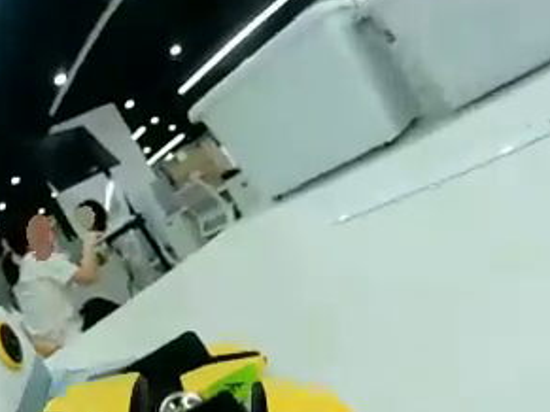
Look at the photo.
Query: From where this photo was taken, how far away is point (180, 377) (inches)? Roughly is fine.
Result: around 8 in
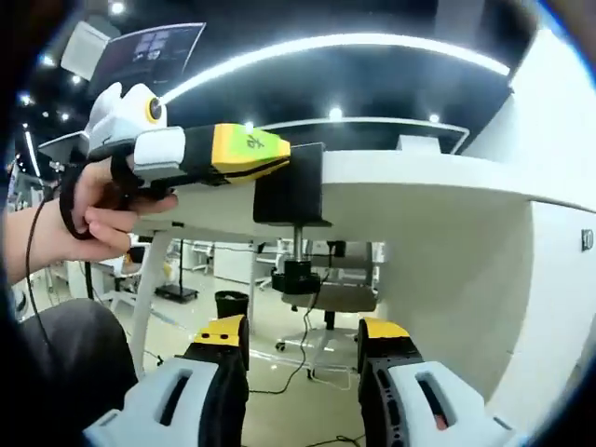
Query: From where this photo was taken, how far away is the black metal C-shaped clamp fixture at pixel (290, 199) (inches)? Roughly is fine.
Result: around 5 in
